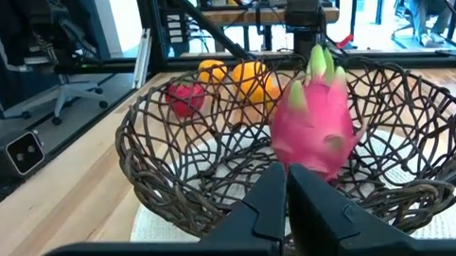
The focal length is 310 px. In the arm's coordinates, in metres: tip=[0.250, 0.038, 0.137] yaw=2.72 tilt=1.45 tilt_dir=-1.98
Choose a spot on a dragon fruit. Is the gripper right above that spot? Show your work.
Dragon fruit: pixel (315, 139)
Where the gripper would land: below the image
Error right in the image ≈ 0.033 m
Error up in the image ≈ 0.146 m
Image right, in the arm's axes = (cos(yaw), sin(yaw)) = (cos(2.72), sin(2.72)) = (-0.912, 0.409)
Image up, in the arm's axes = (-sin(yaw), cos(yaw)) = (-0.409, -0.912)
Move = error right × image right + error up × image up = 0.033 × (-0.912, 0.409) + 0.146 × (-0.409, -0.912) = (-0.090, -0.120) m
New position = tip + move = (0.250, 0.038) + (-0.090, -0.120) = (0.160, -0.082) m
Distance to move = √((-0.090)² + (-0.120)²) = 0.150 m
Lined up (within 0.02 m)? 0.150 ≥ 0.02, so no
